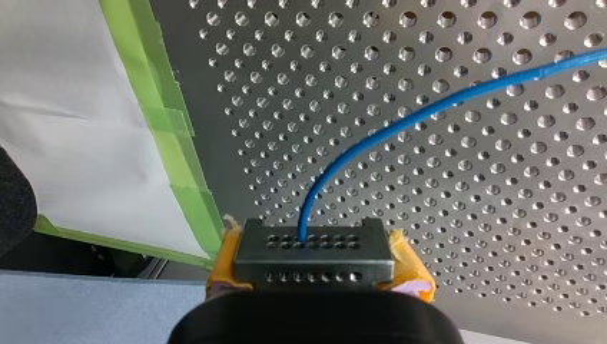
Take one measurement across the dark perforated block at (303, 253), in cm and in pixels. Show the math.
Actual span ≈ 4.0 cm
Opposite edges: (235, 253), (391, 253)
Span in the image = 391 - 235 = 156 px
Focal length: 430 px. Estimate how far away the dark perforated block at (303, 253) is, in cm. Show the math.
Distance from the camera = focal length × actual span / span in the image = 430 × 4.0 / 156 = 11.0 cm
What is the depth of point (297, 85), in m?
0.287
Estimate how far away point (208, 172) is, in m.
0.383
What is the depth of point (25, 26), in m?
0.339
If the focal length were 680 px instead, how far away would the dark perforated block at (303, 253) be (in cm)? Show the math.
Distance from the camera = focal length × actual span / span in the image = 680 × 4.0 / 156 = 17.4 cm
